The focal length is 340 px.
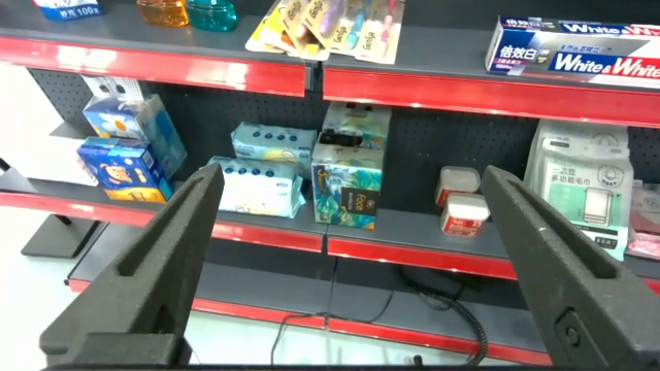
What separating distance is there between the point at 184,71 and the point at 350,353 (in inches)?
33.97

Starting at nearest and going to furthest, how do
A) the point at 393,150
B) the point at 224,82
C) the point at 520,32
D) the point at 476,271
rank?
the point at 520,32 → the point at 224,82 → the point at 476,271 → the point at 393,150

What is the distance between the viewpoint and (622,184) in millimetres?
696

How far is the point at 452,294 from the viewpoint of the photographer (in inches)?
39.67

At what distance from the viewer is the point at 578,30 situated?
1.264 ft

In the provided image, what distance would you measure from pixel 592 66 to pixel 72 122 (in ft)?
3.525

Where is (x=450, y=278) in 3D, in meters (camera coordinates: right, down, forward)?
(0.364, 0.277, 1.037)

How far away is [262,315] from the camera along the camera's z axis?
3.187ft

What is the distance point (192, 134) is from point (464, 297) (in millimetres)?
900

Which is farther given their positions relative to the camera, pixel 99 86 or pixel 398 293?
pixel 398 293

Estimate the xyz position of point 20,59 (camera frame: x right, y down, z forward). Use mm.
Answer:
(-464, -193, 495)

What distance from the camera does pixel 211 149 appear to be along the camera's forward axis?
2.896 ft

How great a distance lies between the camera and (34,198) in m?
0.791

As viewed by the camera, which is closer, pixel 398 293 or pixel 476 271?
pixel 476 271

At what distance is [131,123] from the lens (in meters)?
0.702

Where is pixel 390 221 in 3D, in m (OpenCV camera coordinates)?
(0.131, 0.072, 0.758)

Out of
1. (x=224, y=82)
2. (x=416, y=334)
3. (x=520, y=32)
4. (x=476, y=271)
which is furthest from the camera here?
(x=416, y=334)

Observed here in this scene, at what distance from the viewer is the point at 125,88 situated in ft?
2.330

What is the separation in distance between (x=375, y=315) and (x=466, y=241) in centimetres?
38.7

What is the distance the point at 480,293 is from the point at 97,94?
3.738 ft

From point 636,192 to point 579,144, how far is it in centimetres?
20.9

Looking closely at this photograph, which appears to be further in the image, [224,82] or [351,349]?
[351,349]

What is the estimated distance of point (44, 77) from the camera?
772 mm
